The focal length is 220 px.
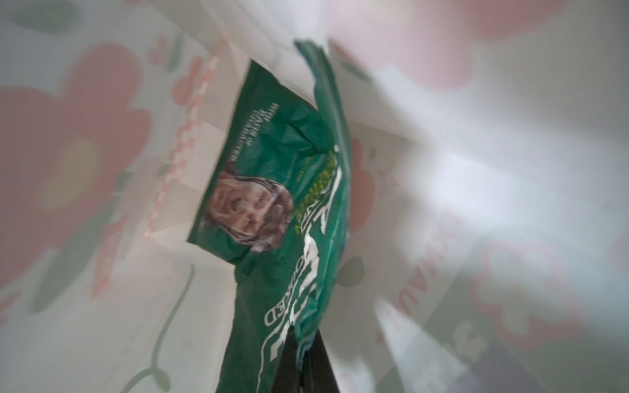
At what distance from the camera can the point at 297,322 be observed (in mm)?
89

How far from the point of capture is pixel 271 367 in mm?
102

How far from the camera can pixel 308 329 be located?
0.271 feet

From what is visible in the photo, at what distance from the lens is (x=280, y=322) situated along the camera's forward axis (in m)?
0.108
